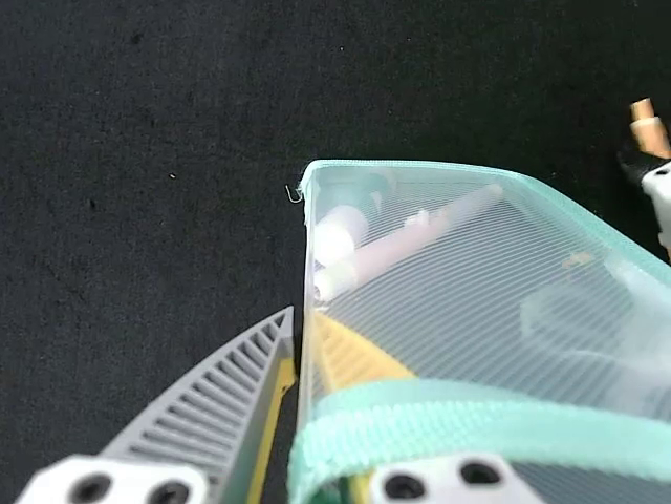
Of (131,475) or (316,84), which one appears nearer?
(131,475)

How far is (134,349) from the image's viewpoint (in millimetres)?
255

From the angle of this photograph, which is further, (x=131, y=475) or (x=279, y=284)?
(x=279, y=284)

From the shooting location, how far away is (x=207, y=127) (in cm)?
23.7

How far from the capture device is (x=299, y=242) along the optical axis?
0.248m

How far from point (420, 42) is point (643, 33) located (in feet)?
0.363

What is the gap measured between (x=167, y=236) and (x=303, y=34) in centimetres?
12.1

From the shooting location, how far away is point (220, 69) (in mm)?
233

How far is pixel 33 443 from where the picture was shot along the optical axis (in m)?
0.263

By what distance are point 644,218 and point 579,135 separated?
0.187 ft

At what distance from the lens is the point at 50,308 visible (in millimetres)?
250

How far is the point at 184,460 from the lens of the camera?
8.2 centimetres

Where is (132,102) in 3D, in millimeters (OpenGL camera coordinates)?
(-94, 70, -235)

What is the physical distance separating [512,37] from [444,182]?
0.256 ft

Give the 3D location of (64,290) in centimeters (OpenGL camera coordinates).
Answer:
(-13.5, -2.3, -24.9)

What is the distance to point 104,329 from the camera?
0.829 feet

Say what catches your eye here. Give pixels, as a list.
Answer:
- pink pen [419,234]
- pouch [472,285]
